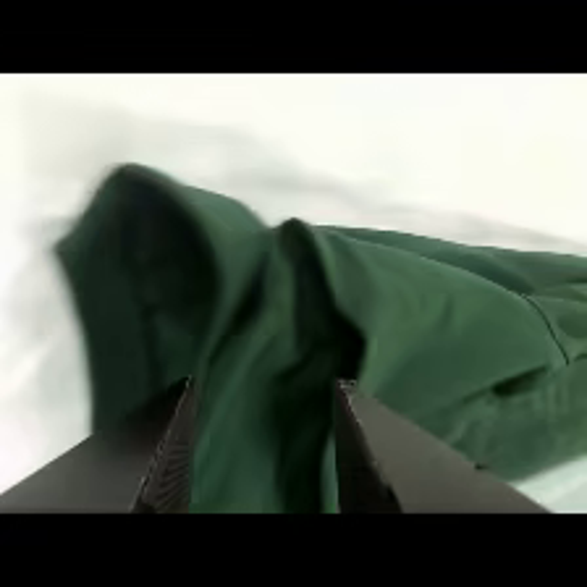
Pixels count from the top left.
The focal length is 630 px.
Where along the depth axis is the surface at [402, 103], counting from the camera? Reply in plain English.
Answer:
Seen from the camera, the surface at [402, 103] lies at a depth of 0.308 m.
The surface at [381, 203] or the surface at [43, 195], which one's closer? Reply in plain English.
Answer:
Between the surface at [43, 195] and the surface at [381, 203], the lens is nearest to the surface at [43, 195].
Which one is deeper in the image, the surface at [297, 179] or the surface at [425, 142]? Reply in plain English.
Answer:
Of the surface at [425, 142] and the surface at [297, 179], the one with the larger depth is the surface at [425, 142].
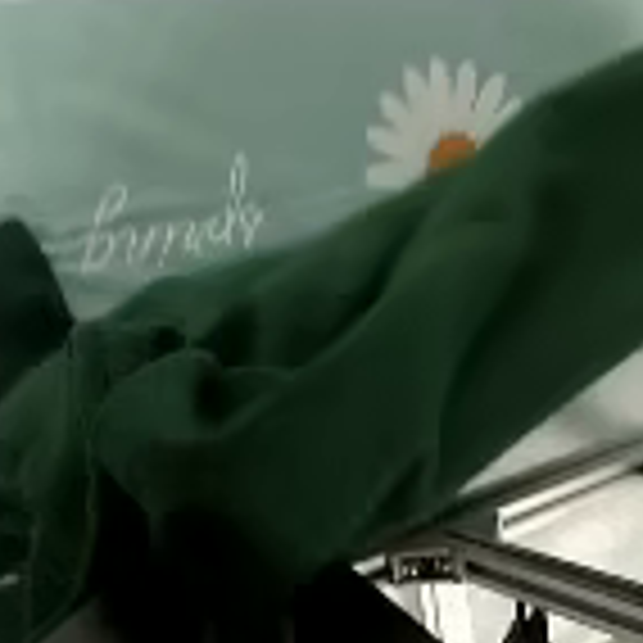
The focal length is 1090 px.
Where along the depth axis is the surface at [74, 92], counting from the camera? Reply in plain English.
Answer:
Seen from the camera, the surface at [74, 92] lies at a depth of 0.497 m.
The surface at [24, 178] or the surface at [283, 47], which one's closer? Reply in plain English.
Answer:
Between the surface at [283, 47] and the surface at [24, 178], the lens is nearest to the surface at [24, 178].
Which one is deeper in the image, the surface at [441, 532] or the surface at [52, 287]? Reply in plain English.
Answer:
Of the surface at [52, 287] and the surface at [441, 532], the one with the larger depth is the surface at [441, 532].
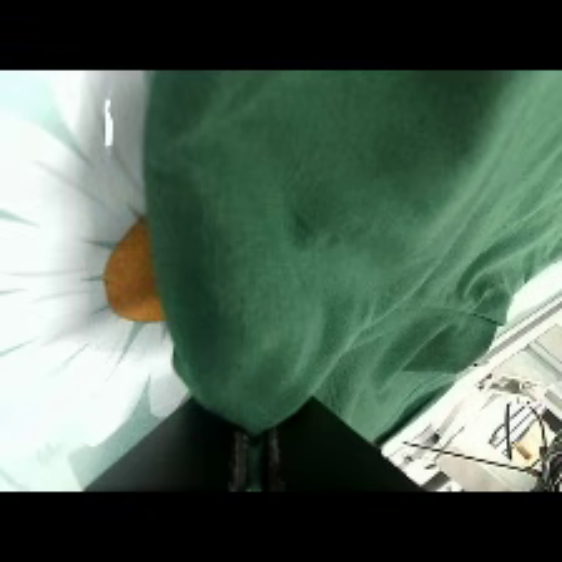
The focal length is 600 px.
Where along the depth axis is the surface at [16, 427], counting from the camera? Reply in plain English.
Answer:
Seen from the camera, the surface at [16, 427] lies at a depth of 0.134 m.
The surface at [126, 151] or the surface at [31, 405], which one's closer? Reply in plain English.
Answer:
Between the surface at [31, 405] and the surface at [126, 151], the lens is nearest to the surface at [126, 151].
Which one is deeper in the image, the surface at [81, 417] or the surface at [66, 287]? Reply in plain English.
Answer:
Of the surface at [66, 287] and the surface at [81, 417], the one with the larger depth is the surface at [81, 417].
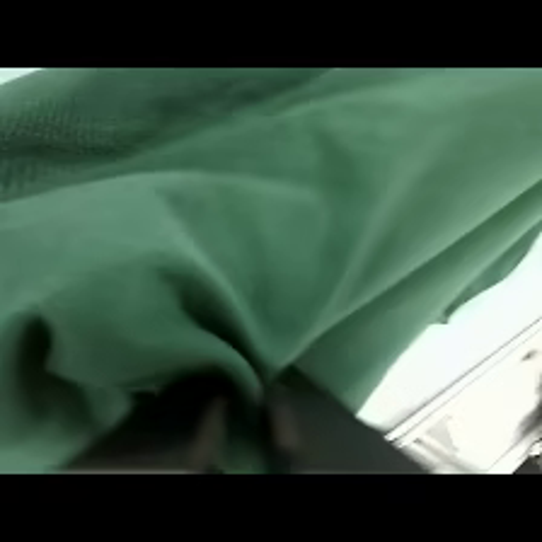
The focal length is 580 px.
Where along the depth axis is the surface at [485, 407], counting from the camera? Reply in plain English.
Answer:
Seen from the camera, the surface at [485, 407] lies at a depth of 0.485 m.
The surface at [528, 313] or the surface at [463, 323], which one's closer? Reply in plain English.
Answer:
Between the surface at [463, 323] and the surface at [528, 313], the lens is nearest to the surface at [463, 323].
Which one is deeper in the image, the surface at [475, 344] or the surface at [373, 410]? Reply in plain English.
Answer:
Of the surface at [373, 410] and the surface at [475, 344], the one with the larger depth is the surface at [475, 344].
